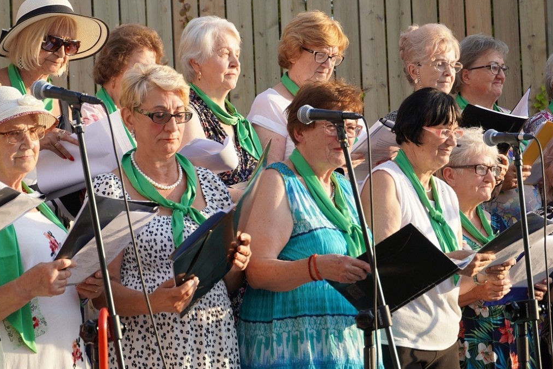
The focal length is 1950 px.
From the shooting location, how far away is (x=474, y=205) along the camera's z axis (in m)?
10.2

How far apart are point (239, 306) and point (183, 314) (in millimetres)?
1152

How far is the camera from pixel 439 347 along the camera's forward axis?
8562mm

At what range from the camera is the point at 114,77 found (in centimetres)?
1059

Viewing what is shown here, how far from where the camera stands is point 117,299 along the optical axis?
7.60m

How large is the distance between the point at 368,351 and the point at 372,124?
792 cm

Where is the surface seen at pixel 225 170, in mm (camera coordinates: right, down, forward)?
(-239, -68, 9132)

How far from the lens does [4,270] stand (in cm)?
728

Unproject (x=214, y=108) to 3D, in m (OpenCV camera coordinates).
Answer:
(-0.33, -0.41, 10.44)

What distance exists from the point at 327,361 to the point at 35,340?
50.8 inches

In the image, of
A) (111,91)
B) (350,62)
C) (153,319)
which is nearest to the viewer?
(153,319)

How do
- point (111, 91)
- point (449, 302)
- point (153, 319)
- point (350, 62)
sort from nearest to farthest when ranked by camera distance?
1. point (153, 319)
2. point (449, 302)
3. point (111, 91)
4. point (350, 62)

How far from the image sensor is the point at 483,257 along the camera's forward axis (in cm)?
825

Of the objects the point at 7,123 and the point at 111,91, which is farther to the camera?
the point at 111,91

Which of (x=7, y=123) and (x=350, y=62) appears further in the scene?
(x=350, y=62)

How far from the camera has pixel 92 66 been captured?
13694 millimetres

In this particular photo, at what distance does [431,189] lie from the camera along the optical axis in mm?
9276

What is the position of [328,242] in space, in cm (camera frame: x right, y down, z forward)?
(22, 24, 811)

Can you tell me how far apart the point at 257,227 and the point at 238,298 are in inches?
29.6

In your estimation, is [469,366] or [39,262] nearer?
[39,262]

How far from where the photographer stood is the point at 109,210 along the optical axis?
6.87m

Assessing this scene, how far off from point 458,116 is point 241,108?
5.42m

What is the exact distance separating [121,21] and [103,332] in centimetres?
824
